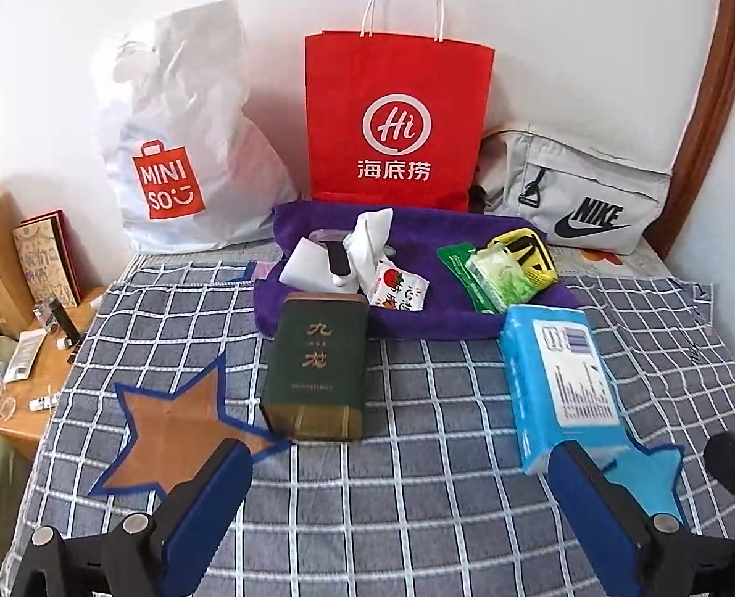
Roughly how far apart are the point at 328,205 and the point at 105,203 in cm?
46.6

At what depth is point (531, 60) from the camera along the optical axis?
1.558ft

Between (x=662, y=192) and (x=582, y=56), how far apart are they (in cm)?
26.9

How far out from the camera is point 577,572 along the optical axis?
0.21 m

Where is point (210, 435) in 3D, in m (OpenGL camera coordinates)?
(-0.143, -0.117, -0.302)

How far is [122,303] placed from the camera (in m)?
0.41

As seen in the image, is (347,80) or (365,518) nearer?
(365,518)

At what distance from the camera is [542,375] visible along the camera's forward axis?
0.959 ft

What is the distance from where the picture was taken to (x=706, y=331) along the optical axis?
41.9cm

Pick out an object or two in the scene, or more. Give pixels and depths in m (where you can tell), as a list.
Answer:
- purple towel (444, 311)
- checked cloth (407, 514): 0.258 m
- strawberry packet (401, 289): 0.409 m
- grey Nike pouch (580, 193): 0.482 m
- white Miniso bag (179, 156): 0.364 m
- red paper bag (398, 119): 0.439 m

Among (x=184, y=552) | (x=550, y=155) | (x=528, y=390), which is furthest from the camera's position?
(x=550, y=155)

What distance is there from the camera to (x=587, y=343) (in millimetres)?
319

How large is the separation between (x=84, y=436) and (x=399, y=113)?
0.50 m

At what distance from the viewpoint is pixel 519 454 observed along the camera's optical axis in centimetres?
29.6

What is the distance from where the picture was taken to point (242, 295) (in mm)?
433

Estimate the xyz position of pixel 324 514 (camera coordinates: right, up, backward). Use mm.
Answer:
(-36, -164, -256)

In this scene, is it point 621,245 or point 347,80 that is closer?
point 347,80

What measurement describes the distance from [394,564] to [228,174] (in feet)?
1.36
